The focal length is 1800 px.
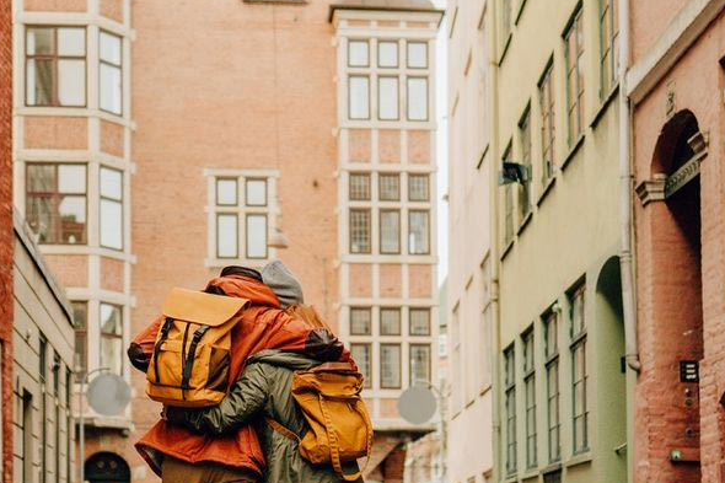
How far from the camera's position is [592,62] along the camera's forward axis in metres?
18.4

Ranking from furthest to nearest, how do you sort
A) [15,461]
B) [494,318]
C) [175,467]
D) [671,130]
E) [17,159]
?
1. [17,159]
2. [494,318]
3. [15,461]
4. [671,130]
5. [175,467]

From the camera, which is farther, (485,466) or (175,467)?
(485,466)

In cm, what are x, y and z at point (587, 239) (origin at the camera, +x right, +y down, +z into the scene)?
(228, -2, 1834)

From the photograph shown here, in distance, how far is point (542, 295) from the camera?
22.1m

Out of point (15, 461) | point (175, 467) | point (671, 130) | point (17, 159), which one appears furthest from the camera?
point (17, 159)

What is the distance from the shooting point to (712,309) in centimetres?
1337

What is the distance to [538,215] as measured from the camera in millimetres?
22531

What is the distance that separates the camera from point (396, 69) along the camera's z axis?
43.5 m

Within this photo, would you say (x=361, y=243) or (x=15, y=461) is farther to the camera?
(x=361, y=243)

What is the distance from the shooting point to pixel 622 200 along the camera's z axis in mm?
16098

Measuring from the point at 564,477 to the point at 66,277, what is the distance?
2197 centimetres

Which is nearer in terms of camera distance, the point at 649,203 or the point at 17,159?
the point at 649,203

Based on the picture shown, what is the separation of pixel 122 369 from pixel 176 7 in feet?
29.8

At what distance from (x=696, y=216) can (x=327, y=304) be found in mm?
27557

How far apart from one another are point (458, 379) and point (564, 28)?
2009cm

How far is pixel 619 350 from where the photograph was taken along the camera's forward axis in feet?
59.1

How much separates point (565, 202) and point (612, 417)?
3.23m

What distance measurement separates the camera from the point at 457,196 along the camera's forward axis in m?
40.1

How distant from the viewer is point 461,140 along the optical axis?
38.7m

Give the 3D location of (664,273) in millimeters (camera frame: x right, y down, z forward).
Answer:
(2555, 273, 15388)

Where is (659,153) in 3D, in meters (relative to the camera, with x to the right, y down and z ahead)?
(2.52, -0.75, 15.45)

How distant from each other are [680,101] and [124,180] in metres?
27.8
